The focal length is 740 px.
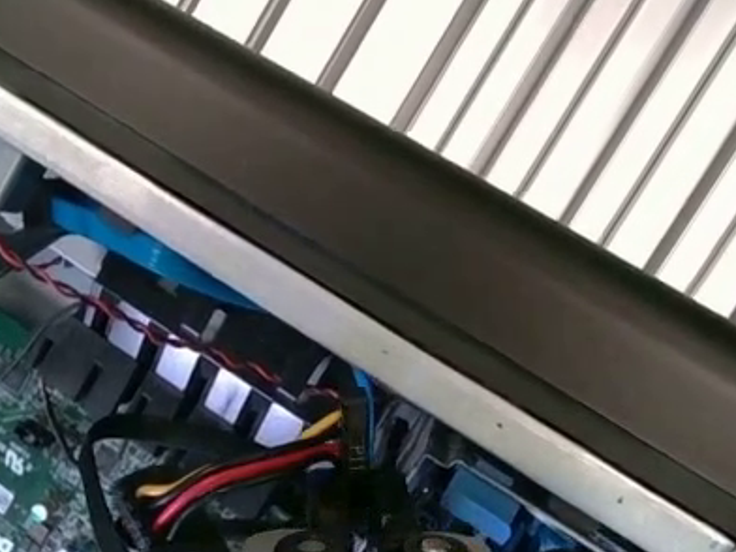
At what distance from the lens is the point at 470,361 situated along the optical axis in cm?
15.7

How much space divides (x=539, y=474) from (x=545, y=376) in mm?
21

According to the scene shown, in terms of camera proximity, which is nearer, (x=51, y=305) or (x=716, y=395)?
(x=716, y=395)

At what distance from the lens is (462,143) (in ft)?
1.106

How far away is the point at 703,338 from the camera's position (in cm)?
15.6

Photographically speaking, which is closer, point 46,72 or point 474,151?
point 46,72

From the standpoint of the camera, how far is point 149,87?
0.167 metres

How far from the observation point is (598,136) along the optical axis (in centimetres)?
33.1

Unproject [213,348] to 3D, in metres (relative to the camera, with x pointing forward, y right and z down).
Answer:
(0.229, -0.049, 0.023)

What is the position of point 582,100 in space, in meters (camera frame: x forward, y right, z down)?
(0.332, 0.093, -0.076)

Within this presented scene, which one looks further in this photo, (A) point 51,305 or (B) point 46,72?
(A) point 51,305

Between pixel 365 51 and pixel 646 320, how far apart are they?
0.742ft

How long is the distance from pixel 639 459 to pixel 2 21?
175 millimetres

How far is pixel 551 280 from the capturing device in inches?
6.16

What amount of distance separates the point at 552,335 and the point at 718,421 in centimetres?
3.6

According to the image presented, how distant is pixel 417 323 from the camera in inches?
6.25

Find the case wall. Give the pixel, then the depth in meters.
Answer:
(453, 284), 0.158 meters

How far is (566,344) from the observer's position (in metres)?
0.155
